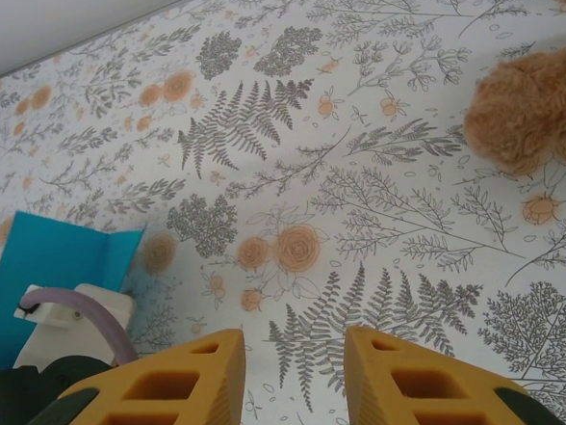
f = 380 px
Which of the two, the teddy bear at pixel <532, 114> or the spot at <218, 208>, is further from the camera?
The spot at <218, 208> is more distant.
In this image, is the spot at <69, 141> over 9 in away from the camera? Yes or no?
yes
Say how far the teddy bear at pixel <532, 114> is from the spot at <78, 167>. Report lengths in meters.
About 0.474 m, straight-line.
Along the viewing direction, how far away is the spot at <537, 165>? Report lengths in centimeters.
The spot at <537, 165> sits about 25.4 cm away.
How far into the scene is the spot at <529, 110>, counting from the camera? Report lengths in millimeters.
199 mm.
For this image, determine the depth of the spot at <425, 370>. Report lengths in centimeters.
It's about 7.1 cm away.
